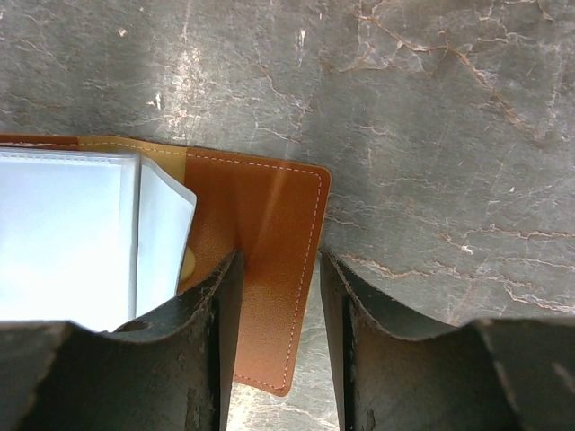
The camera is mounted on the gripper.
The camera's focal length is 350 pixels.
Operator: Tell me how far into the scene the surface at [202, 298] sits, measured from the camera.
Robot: roughly 9.3 centimetres
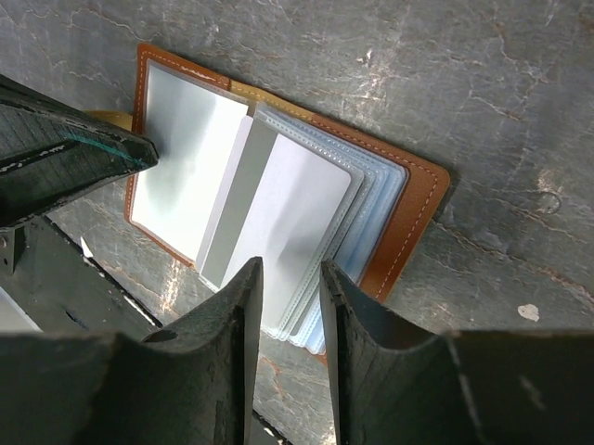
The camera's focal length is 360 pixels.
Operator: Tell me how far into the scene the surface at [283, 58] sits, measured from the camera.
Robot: roughly 15.2 centimetres
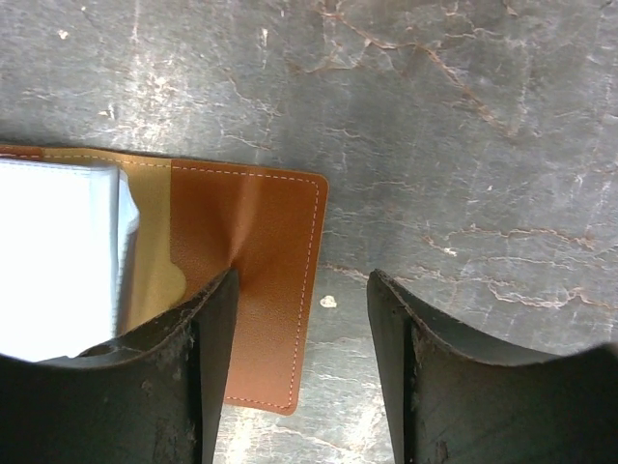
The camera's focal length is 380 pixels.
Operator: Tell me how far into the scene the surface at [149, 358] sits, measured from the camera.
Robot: roughly 6.8 centimetres
